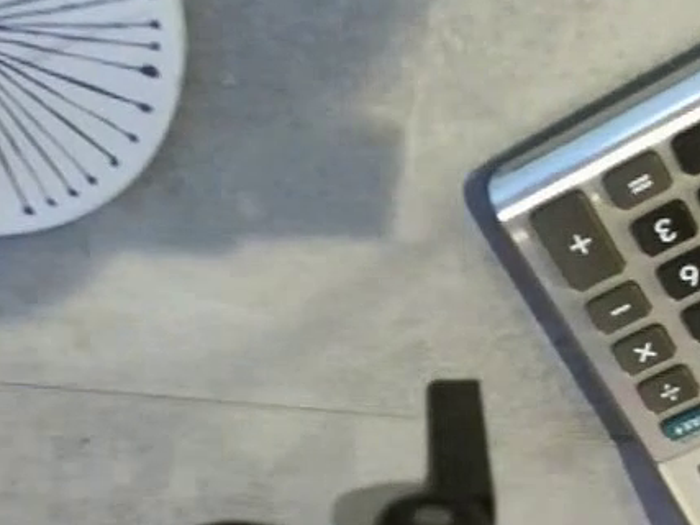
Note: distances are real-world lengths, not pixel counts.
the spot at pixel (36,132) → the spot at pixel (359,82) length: 3.0 inches
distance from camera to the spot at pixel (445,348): 12.5 inches
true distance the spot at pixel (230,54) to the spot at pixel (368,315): 3.0 inches
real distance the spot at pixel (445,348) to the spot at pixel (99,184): 3.9 inches
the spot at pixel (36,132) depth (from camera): 11.1 inches
